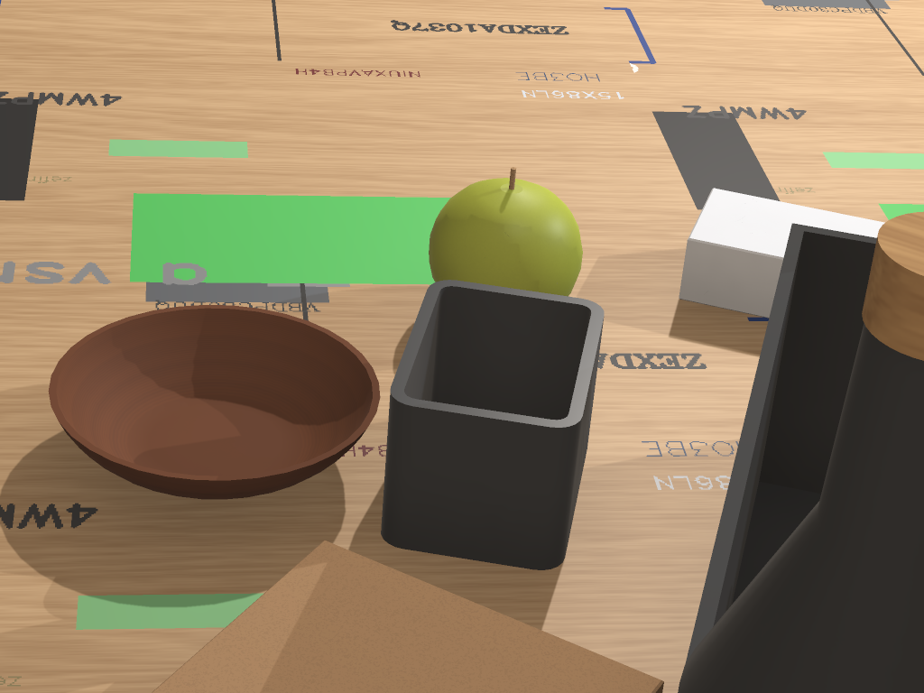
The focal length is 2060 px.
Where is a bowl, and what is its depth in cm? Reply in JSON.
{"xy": [214, 400], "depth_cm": 87.2}
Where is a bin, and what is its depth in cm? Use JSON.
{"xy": [487, 456], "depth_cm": 77.0}
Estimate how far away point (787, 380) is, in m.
0.82
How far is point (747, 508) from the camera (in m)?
0.73
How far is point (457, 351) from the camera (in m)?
0.86
